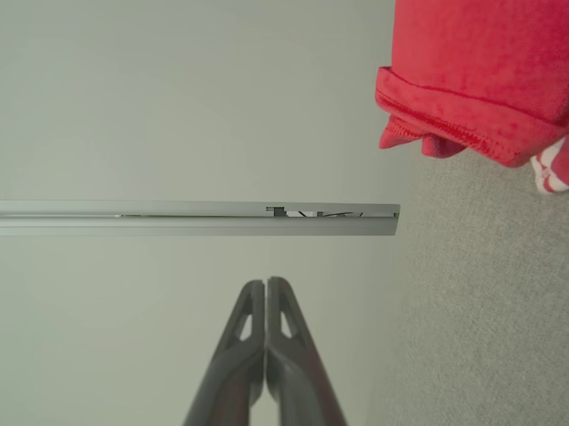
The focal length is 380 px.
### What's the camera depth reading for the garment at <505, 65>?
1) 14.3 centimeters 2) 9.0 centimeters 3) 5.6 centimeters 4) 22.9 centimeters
1) 14.3 centimeters

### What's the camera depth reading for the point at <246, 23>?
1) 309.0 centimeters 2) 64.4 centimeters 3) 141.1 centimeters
2) 64.4 centimeters

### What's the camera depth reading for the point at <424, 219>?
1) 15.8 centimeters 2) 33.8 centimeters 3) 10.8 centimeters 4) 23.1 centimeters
2) 33.8 centimeters

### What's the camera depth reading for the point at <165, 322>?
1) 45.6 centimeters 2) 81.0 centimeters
2) 81.0 centimeters

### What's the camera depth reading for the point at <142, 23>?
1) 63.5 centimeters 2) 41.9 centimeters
1) 63.5 centimeters

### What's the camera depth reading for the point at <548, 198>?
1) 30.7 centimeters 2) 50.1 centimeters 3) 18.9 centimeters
3) 18.9 centimeters

